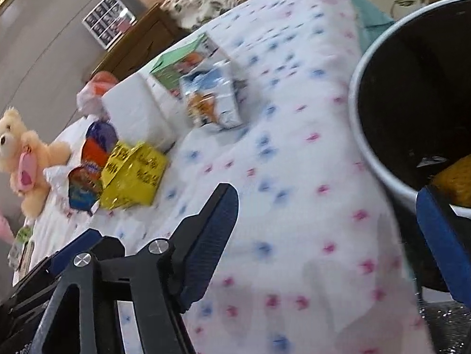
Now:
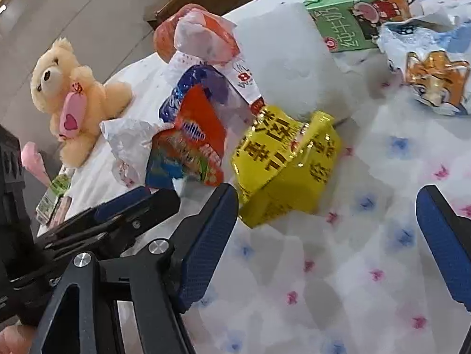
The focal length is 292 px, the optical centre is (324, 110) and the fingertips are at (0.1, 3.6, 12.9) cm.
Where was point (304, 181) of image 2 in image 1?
[137, 184]
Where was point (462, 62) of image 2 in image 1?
[210, 95]
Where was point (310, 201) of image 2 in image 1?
[146, 197]
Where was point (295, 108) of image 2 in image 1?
[134, 140]
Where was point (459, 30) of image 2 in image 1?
[211, 73]
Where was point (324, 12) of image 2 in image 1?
[162, 72]
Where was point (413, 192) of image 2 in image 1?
[193, 184]
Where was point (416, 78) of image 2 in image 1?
[189, 110]
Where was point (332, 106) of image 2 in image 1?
[156, 136]
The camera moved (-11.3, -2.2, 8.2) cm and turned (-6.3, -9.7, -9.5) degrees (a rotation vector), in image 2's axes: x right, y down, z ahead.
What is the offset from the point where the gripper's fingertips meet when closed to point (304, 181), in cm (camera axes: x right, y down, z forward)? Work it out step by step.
Match in image 1: (137, 184)
Lens distortion: too large to triangulate
Depth: about 13.9 cm
Right of the camera = (x - centre x) * depth / focal length = (304 - 324) * 13.9 / 292 = -1.0 cm
Down from the camera = (y - centre y) * depth / focal length = (181 - 110) * 13.9 / 292 = 3.4 cm
Offset = (right, down, depth) - fingertips = (-1.0, 3.4, 13.9) - (0.1, 3.6, 12.9) = (-1.1, -0.2, 1.0) cm
Between the fingers? maybe
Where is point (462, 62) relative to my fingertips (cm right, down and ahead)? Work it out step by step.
Match in image 1: (210, 95)
Lens distortion: too large to triangulate
Depth: about 13.2 cm
Right of the camera: about 6.8 cm
Down from the camera: about -2.4 cm
Offset = (right, down, depth) - fingertips = (6.8, -2.4, 13.2) - (0.1, 3.6, 12.9) = (6.7, -6.0, 0.3) cm
Between the fingers? no
